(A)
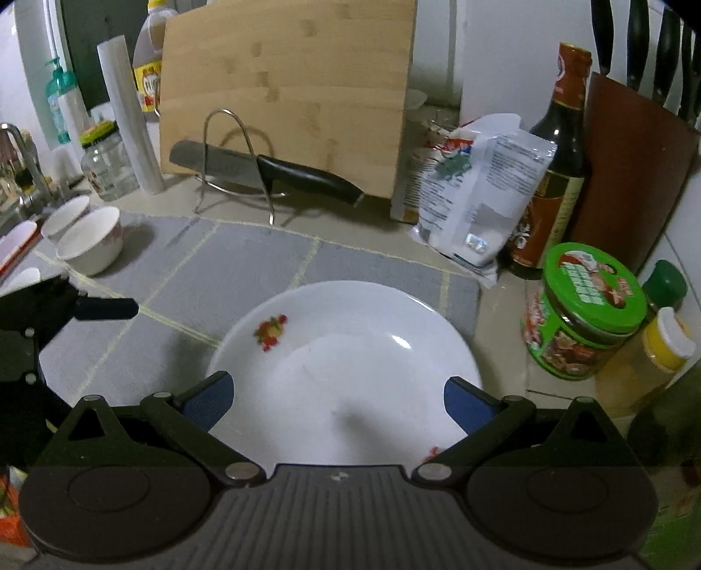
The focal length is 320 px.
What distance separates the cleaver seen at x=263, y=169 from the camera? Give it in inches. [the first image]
13in.
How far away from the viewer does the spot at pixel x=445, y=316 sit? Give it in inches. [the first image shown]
11in.
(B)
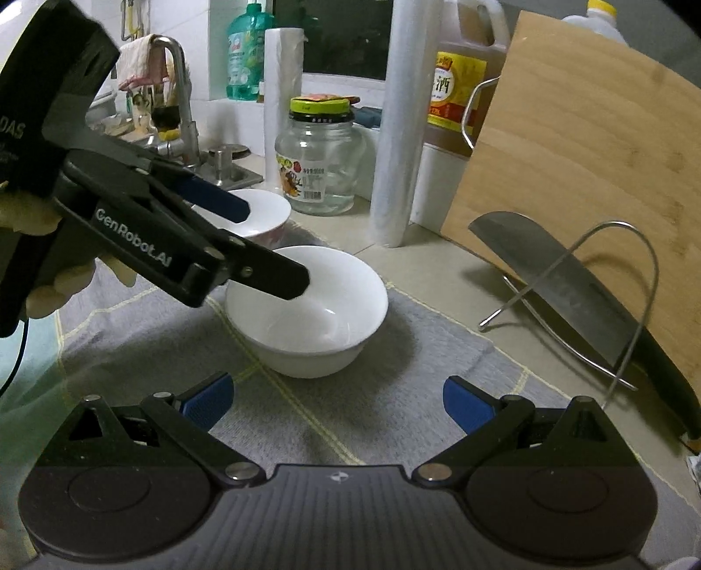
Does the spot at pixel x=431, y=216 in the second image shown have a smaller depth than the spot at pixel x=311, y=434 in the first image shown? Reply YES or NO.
NO.
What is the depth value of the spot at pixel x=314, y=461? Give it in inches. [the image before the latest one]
8in.
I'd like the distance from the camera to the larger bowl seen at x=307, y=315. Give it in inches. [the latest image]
11in.
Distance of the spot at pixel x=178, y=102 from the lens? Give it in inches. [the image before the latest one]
14in.
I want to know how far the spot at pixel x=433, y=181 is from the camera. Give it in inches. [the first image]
12in.
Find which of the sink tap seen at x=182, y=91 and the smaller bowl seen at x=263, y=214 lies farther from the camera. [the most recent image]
The sink tap.
